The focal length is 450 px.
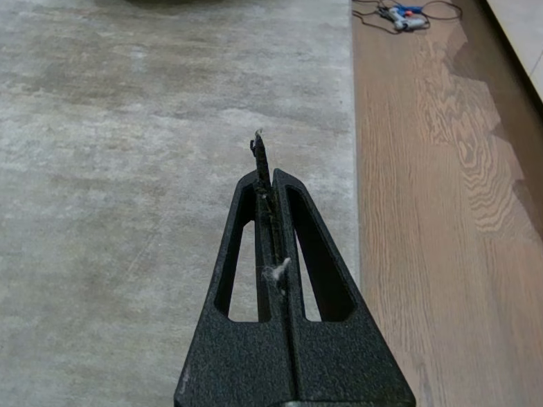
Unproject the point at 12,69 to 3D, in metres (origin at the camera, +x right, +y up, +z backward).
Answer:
(-0.834, 0.431, -1.371)

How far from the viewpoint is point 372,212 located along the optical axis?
3.502 ft

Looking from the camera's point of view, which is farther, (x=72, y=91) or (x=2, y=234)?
(x=72, y=91)

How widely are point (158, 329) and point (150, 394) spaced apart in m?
0.119

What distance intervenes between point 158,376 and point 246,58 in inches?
42.43

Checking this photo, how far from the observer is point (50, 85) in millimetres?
1326

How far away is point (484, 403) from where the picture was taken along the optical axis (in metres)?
0.789

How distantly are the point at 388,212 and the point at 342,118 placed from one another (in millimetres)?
359

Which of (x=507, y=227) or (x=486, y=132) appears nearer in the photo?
(x=507, y=227)

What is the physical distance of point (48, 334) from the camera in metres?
0.802

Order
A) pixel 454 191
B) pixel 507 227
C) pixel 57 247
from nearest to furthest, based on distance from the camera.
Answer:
1. pixel 57 247
2. pixel 507 227
3. pixel 454 191

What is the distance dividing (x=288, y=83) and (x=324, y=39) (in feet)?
1.053

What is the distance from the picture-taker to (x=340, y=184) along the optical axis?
44.10 inches

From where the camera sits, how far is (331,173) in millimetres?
1145

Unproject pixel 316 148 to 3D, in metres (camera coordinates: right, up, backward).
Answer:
(0.115, 0.145, -1.205)

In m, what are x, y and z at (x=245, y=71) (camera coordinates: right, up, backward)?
(-0.087, 0.423, -1.444)

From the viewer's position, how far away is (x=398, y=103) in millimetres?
1381

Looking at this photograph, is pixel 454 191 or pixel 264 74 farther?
pixel 264 74

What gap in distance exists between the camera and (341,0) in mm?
1846

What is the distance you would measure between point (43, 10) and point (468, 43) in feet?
5.187

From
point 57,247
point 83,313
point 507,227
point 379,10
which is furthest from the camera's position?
point 379,10

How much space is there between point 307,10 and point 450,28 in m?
0.534

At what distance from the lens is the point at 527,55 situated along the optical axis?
1.306 meters
